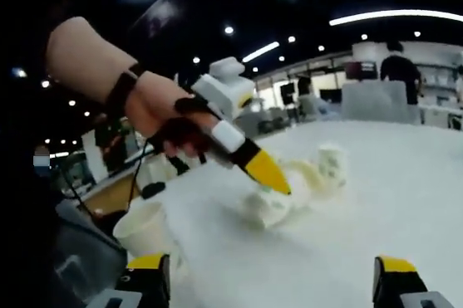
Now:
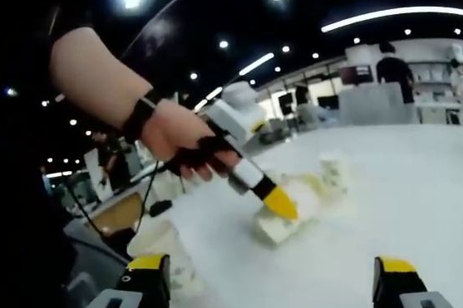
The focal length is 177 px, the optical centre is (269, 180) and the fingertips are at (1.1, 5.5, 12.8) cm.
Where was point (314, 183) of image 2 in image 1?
[310, 171]
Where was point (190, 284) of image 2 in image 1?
[177, 268]
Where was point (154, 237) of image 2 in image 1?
[142, 219]
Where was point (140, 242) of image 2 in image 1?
[127, 224]
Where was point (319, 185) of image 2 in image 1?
[315, 175]
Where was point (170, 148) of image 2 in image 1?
[154, 122]
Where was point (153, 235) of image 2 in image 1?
[141, 217]
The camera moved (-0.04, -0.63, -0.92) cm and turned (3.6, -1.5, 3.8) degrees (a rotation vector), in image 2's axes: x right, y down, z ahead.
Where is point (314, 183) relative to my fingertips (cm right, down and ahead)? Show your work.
In image 1: (310, 171)
Lens distortion: small
With the camera's turn undone = (310, 171) rotated by (-3.6, 1.5, -3.8) degrees = (315, 179)
Parallax in y = 179 - 183 = -4 px, too small to triangulate
Depth ≈ 28.4 cm
Right of the camera = (x - centre x) · depth / focal length = (314 - 269) · 28.4 / 177 = 7.2 cm
Down from the camera = (y - centre y) · depth / focal length = (183 - 180) · 28.4 / 177 = 0.5 cm
From the fingertips = (right, down, depth) - fingertips = (7.2, 0.5, 28.4) - (1.1, 5.5, 12.8) = (6.1, -5.0, 15.6) cm
Between the fingers? no
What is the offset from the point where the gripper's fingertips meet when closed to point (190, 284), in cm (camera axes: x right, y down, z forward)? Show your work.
In image 1: (177, 268)
Lens distortion: too large to triangulate
Depth ≈ 17.8 cm
Right of the camera ≈ -10.0 cm
Down from the camera ≈ 13.2 cm
From the fingertips = (right, down, depth) - fingertips = (-10.0, 13.2, 17.8) - (1.1, 5.5, 12.8) = (-11.1, 7.7, 5.0) cm
Between the fingers? no
